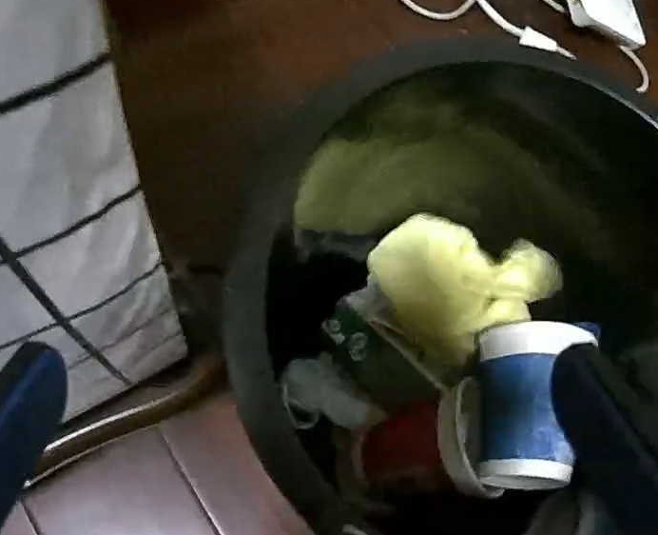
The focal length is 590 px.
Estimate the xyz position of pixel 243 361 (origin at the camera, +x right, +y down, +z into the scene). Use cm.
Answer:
(-2.7, 3.1, 18.8)

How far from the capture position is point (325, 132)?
22.7 cm

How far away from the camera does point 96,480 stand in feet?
1.239

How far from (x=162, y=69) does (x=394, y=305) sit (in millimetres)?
326

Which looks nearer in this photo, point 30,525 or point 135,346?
point 135,346

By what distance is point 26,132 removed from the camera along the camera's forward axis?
3.14 inches

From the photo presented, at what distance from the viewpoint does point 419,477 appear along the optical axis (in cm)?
32.6

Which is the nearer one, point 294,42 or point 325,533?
point 325,533

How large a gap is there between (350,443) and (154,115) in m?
0.330

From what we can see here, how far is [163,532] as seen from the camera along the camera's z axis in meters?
0.372

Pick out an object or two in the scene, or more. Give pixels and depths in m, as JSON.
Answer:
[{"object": "crumpled yellow wrapper", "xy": [454, 281], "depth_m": 0.350}, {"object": "round black bin", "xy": [263, 290], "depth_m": 0.198}, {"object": "red cup", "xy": [401, 447], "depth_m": 0.335}]

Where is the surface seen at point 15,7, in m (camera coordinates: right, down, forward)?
(-0.039, -0.031, 0.059)

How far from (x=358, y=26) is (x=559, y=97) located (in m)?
0.358

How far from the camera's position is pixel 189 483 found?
1.274 feet

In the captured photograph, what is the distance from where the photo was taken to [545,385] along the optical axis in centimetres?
29.6

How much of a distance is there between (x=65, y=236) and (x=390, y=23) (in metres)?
0.546

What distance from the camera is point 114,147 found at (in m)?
0.096

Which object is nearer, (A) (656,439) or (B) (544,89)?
(A) (656,439)
